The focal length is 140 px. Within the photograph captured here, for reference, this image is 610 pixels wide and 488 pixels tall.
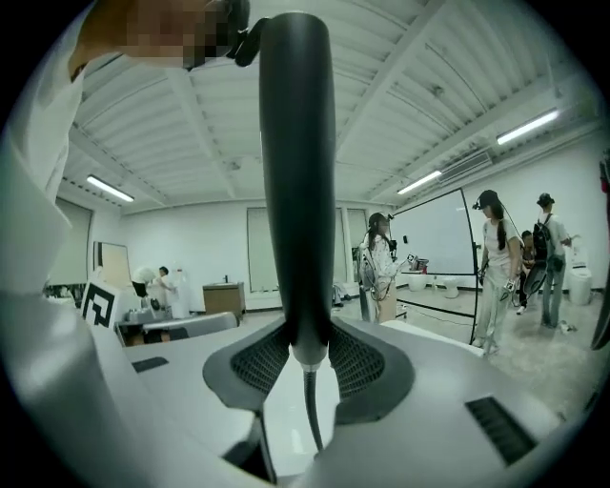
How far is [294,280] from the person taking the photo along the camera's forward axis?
0.246ft

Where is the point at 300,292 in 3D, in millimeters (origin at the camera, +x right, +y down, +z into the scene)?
(-3, 27, 77)

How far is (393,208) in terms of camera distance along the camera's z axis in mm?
5857

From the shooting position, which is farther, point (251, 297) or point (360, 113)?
point (251, 297)

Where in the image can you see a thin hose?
(310, 411)

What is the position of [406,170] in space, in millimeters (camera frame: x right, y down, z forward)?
(3172, -2320, 3741)

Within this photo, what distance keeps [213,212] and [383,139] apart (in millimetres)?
5515

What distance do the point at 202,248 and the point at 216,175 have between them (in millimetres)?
2345

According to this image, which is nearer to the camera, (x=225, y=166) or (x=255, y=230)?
(x=225, y=166)

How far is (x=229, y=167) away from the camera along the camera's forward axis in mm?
3386

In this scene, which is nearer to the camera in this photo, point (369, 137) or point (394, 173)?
point (369, 137)

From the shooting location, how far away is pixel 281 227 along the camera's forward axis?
6.6 centimetres

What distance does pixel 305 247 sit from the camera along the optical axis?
0.220ft

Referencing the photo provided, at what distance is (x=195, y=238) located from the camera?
163.01 inches

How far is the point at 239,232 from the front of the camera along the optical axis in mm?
4547

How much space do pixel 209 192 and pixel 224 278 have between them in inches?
115.69

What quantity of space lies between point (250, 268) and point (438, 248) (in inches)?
191.48

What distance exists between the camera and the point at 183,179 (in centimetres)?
330.2
